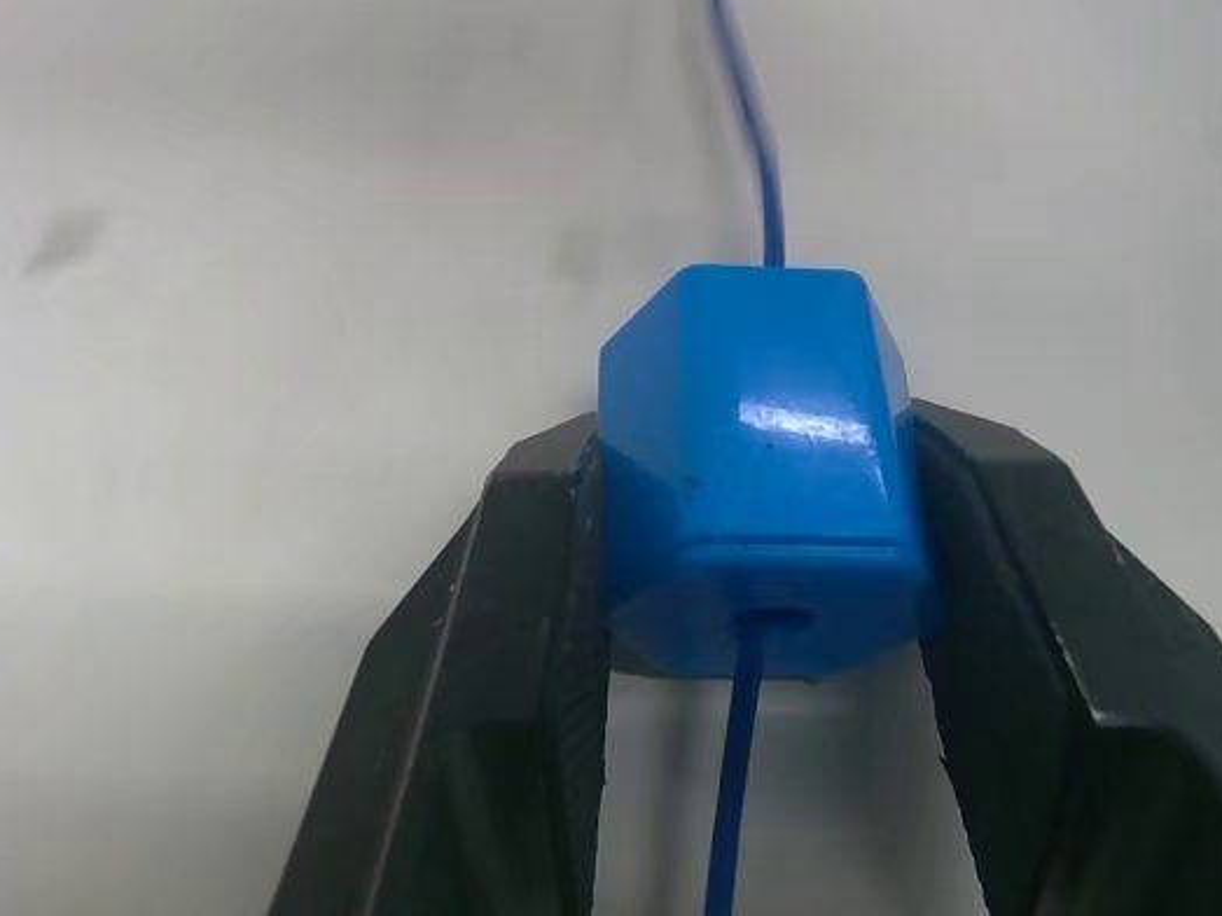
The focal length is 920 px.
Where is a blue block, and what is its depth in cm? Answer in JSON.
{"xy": [762, 496], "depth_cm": 7.6}
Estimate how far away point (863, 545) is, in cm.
7.4
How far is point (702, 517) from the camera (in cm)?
7.5
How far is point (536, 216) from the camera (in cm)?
12.5
